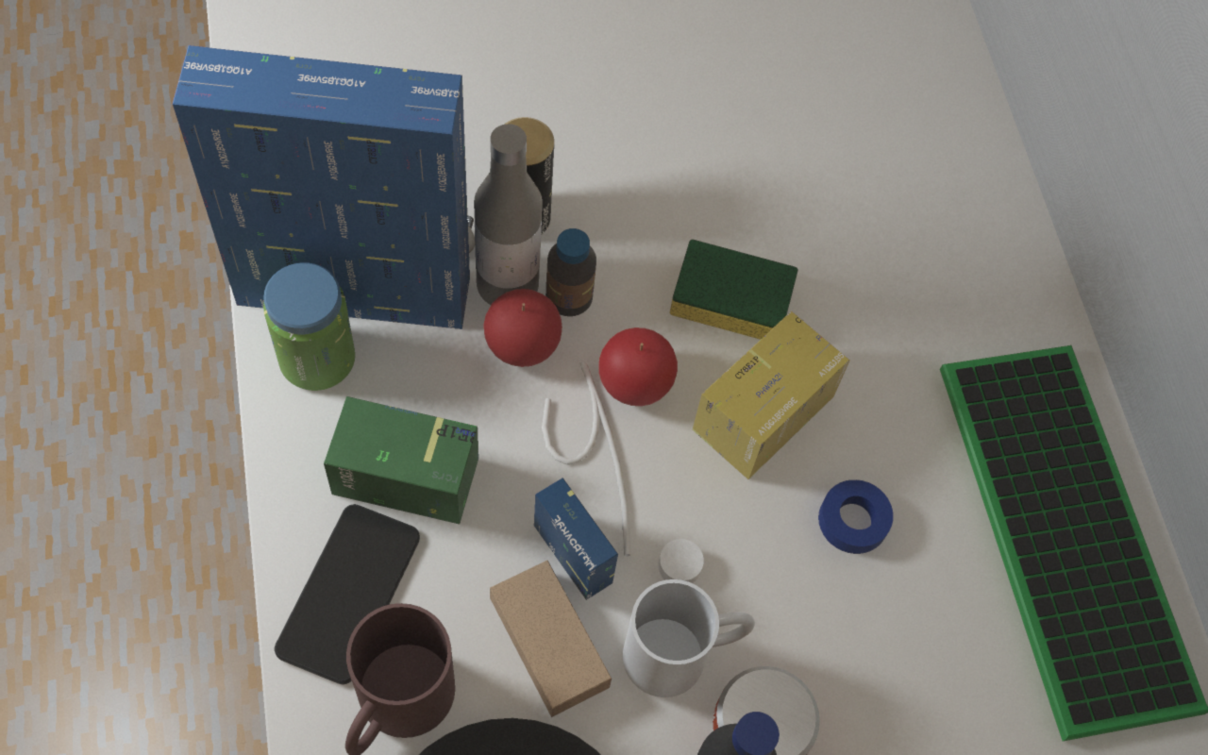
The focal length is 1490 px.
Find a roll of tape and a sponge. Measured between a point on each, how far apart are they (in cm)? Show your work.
Roll of tape: pixel (862, 498), depth ≈ 133.4 cm
Sponge: pixel (732, 290), depth ≈ 140.4 cm
Difference in the image plane ≈ 22.0 cm
Depth difference = 140.4 − 133.4 = 7.0 cm
Straight-line distance = √(difference in the image plane² + depth difference²) = √(22.0² + 7.0²) = 23.1 cm
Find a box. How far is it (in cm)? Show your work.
Pixel: (549, 638)
Opposite edges: (517, 574), (583, 701)
Span in the image = √((583 − 517)² + (701 − 574)²) = 143 px
Actual span ≈ 12.0 cm
Distance = focal length × actual span ÷ span in the image = 1490 × 12.0 ÷ 143 = 125.0 cm
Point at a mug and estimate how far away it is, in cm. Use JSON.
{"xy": [399, 671], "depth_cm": 124.9}
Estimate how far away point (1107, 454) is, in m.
1.37
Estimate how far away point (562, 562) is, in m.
1.30
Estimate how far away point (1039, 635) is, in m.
1.29
